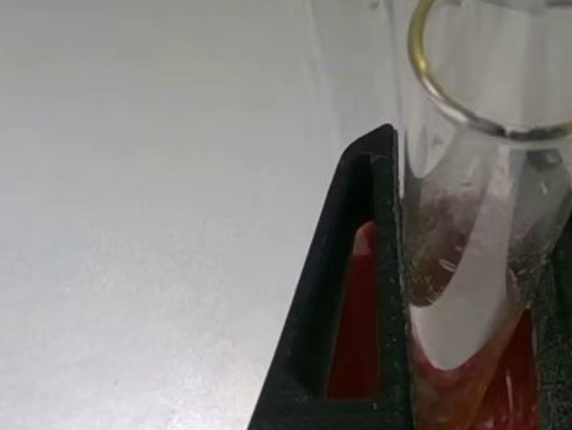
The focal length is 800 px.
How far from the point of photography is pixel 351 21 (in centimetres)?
35.7

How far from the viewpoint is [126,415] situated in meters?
0.296

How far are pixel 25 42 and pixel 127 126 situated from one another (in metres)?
0.084

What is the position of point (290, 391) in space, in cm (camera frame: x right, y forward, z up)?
(0.1, 8.5, -1.8)

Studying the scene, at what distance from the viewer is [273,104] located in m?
0.351

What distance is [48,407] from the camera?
30.5cm

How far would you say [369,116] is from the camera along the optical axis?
0.337 m

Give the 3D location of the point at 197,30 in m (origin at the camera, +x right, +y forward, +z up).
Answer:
(-0.041, 0.383, 0.088)

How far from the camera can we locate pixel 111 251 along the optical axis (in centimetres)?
33.1

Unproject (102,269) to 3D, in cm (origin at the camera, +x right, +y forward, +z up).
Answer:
(-7.1, 32.8, -2.1)

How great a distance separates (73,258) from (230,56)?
11.4 cm

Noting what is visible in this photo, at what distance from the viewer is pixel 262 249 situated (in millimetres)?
316

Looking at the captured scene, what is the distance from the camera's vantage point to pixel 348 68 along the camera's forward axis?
0.349 meters

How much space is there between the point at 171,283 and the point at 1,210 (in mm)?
90

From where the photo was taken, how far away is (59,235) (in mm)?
342
